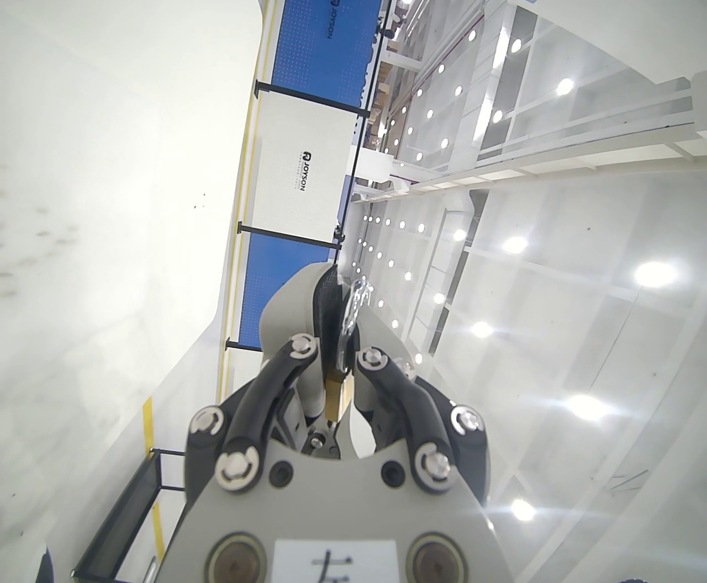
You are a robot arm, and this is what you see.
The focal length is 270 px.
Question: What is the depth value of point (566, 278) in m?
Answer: 5.65m

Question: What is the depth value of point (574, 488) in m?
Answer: 5.38m

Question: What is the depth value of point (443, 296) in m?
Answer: 9.54m

